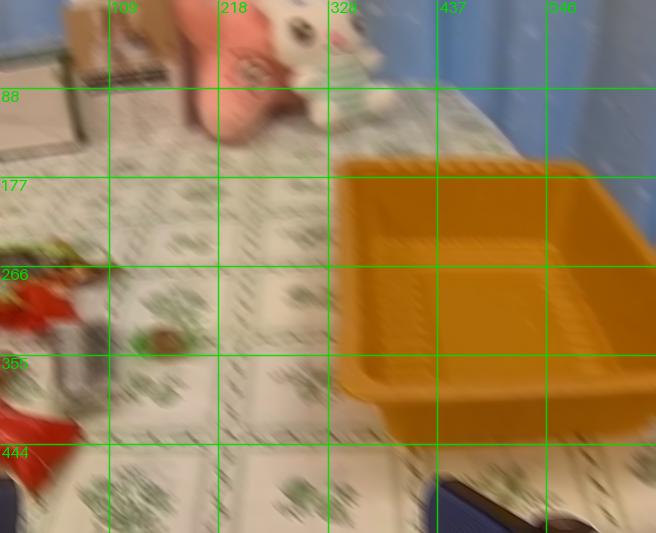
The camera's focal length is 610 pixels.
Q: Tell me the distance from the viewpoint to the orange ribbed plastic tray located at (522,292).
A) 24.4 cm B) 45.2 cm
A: B)
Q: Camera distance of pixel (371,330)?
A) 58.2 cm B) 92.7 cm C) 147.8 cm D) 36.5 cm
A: D)
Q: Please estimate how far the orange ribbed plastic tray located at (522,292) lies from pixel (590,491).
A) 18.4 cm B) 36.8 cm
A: A)
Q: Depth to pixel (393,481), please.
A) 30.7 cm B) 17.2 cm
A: A)
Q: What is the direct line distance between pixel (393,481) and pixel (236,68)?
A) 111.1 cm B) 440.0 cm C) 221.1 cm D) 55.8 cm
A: D)
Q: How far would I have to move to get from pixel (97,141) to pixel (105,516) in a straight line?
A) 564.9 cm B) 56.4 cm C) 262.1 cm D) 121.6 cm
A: B)
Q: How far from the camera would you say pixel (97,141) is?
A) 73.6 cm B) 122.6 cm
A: A)
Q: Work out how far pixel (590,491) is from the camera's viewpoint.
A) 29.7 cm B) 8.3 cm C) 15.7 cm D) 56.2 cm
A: A)
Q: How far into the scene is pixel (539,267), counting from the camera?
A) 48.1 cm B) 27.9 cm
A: A)
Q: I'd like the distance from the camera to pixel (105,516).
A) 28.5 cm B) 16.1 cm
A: A)
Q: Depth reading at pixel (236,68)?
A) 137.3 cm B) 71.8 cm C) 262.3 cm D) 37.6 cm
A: B)
